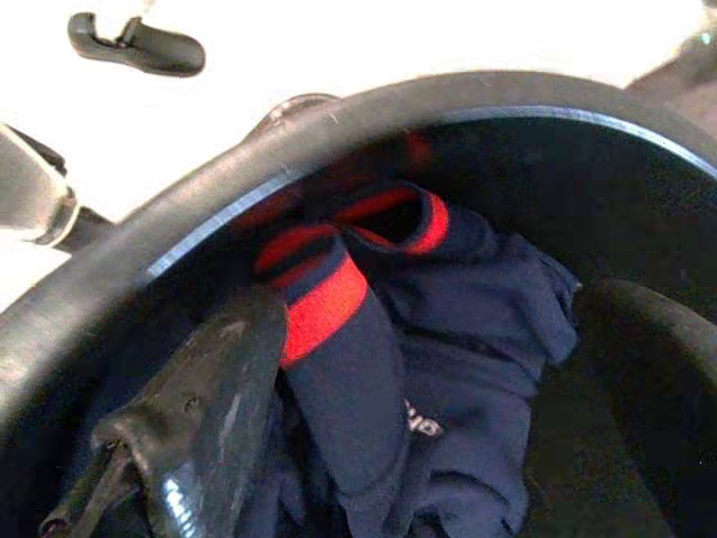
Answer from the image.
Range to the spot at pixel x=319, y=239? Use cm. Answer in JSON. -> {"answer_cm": 11.2}
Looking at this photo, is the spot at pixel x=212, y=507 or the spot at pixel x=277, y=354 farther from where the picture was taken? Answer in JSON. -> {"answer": "spot at pixel x=277, y=354"}
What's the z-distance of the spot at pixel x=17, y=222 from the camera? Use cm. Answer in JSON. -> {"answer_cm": 31.4}
